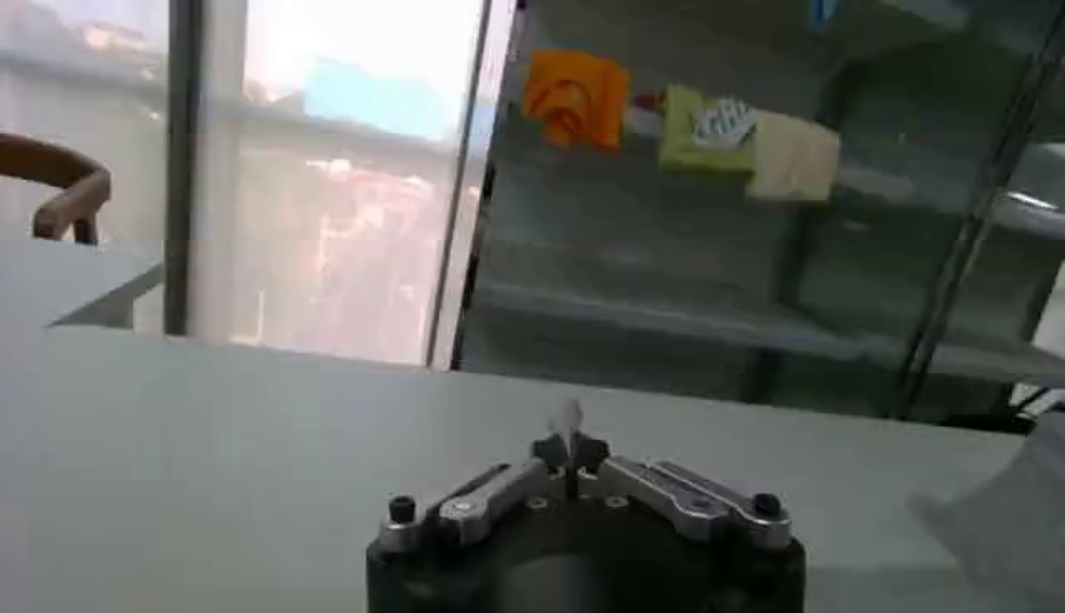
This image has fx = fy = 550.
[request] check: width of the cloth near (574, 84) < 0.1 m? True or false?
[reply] false
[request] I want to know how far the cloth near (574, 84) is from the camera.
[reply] 93 cm
